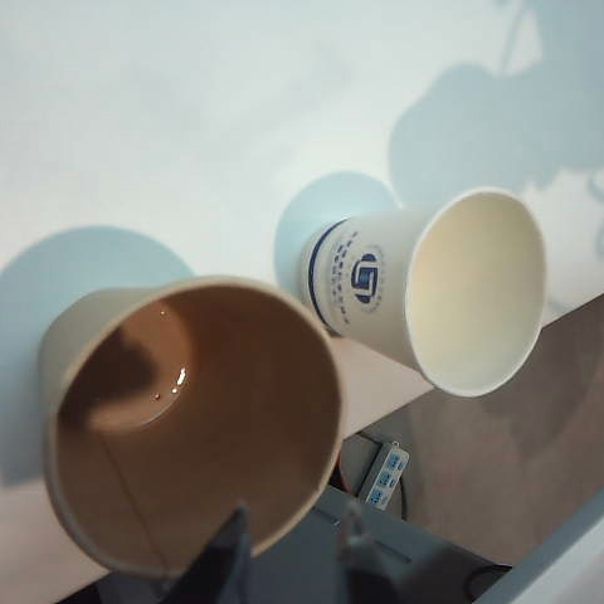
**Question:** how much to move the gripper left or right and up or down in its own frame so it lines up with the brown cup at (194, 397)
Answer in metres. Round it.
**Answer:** 0.05 metres left, 0.06 metres down

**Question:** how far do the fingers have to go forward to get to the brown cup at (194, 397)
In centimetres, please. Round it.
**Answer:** ~11 centimetres

